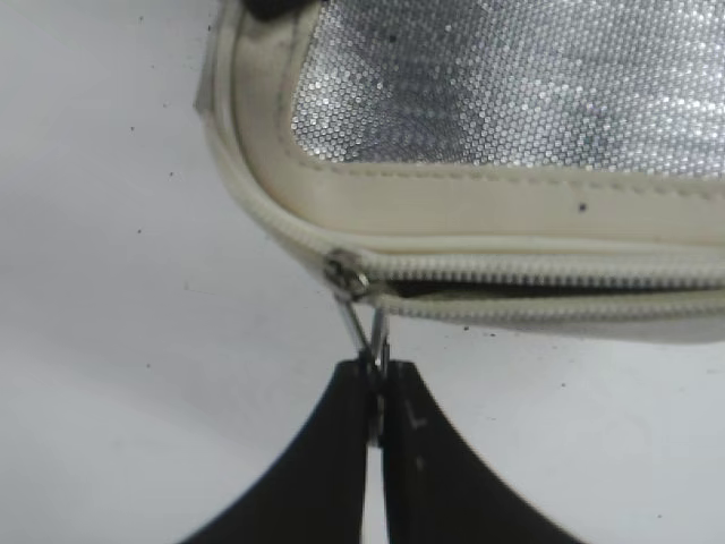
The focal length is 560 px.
Prompt: Quick one: depth of the point at (491,491)? No need to be exact.
Response: 7 cm.

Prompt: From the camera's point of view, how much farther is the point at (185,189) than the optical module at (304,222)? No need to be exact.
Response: Not in this picture.

